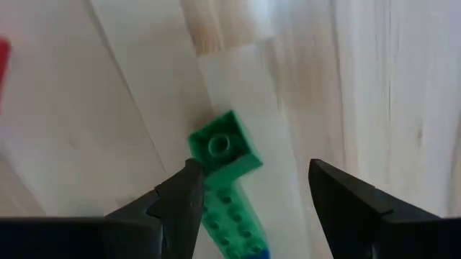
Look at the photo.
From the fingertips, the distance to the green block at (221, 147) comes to 3 centimetres.
